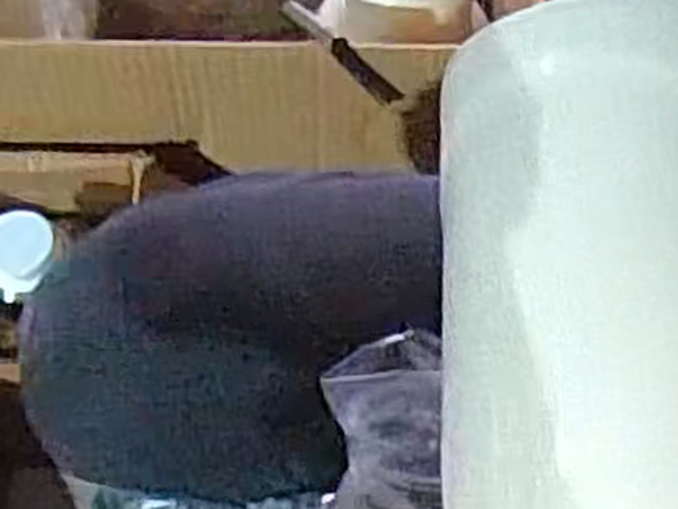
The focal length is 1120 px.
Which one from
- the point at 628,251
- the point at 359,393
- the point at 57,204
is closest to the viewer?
the point at 628,251

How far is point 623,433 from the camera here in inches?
11.52

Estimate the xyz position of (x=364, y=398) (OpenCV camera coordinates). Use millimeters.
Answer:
(9, 49, 381)

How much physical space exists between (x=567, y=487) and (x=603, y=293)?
5.2 centimetres

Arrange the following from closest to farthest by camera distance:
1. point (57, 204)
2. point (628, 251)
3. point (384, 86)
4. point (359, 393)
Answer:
point (628, 251), point (359, 393), point (384, 86), point (57, 204)

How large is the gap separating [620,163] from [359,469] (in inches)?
5.62

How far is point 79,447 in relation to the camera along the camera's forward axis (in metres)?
0.415

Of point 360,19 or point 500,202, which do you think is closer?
point 500,202

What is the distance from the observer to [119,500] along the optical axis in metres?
0.416

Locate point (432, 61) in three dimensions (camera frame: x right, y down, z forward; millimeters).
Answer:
(54, -111, 642)

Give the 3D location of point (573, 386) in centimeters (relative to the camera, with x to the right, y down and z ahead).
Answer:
(6.3, 3.5, 29.9)

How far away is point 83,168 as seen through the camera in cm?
67.5

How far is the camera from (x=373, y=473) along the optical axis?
1.238 ft

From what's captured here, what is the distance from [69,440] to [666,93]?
24.7cm

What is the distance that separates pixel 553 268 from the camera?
0.999ft

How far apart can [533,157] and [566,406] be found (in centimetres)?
6.9

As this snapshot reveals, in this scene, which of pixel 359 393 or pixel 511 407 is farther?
pixel 359 393

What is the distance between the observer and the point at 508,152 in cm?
31.9

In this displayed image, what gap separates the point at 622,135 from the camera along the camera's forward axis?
298mm

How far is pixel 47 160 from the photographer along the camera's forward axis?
676 millimetres

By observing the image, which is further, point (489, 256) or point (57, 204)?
point (57, 204)

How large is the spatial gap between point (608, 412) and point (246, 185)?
19.8 centimetres
